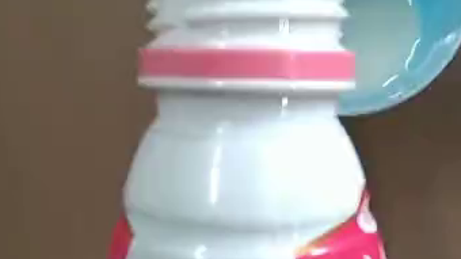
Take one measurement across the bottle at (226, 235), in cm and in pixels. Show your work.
True size: about 4.7 cm
Opposite edges: (114, 235), (377, 235)
Apparent size = 377 - 114 = 263 px
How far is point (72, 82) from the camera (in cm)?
25.0
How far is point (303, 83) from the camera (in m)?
0.084
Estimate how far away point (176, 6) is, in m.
0.087
